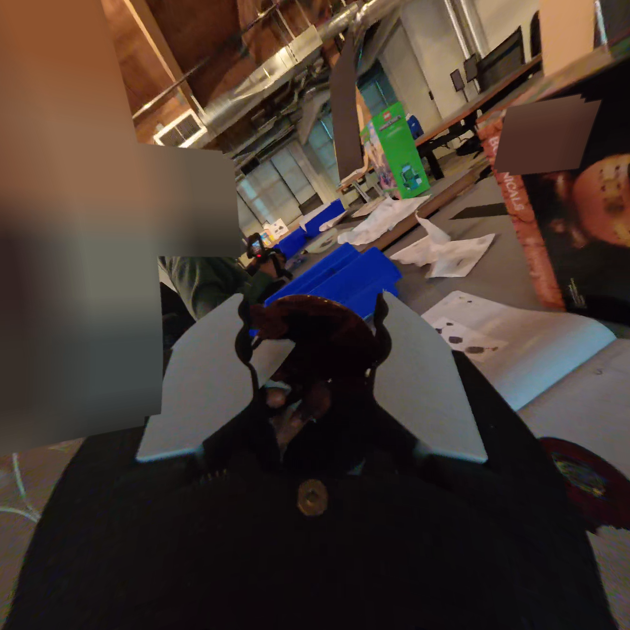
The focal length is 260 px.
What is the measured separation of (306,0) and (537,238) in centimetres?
599.1

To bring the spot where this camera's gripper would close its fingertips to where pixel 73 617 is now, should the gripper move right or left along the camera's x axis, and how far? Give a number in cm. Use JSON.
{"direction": "left", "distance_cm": 3.3}

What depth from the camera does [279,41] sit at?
13.817 feet

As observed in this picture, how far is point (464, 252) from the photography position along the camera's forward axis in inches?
17.71

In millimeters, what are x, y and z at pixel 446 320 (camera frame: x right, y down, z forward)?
(176, 7, 353)

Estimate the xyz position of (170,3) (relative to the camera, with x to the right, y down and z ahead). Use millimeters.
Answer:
(-1583, -3415, 2894)

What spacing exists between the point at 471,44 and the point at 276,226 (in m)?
4.351

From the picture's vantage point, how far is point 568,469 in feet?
0.554

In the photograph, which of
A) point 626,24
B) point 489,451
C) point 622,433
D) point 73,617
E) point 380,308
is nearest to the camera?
point 73,617

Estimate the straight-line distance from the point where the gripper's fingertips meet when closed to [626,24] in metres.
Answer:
0.316

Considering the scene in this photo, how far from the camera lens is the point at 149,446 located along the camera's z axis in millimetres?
61

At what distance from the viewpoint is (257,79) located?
3958mm

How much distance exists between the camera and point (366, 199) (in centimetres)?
128.3

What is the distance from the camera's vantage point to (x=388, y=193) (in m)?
0.950

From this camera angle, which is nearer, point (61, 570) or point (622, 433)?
point (61, 570)

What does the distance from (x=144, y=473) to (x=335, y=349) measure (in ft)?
0.371

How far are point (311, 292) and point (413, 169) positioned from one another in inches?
24.98

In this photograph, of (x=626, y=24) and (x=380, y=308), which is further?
(x=626, y=24)

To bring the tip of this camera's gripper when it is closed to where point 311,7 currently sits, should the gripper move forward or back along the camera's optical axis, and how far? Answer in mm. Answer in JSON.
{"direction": "forward", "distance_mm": 3895}

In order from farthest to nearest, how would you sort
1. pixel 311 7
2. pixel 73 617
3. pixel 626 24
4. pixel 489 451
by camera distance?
pixel 311 7
pixel 626 24
pixel 489 451
pixel 73 617

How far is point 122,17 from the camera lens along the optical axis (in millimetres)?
2724

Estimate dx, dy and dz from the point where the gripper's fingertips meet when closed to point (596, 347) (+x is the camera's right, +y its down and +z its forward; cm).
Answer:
(22.7, 3.6, 6.9)

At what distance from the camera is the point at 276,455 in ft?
0.827

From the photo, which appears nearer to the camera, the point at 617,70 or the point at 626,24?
the point at 617,70

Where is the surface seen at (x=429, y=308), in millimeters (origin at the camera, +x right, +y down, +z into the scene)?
(171, -10, 396)

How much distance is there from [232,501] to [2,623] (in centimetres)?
20.3

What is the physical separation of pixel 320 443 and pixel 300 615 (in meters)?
0.276
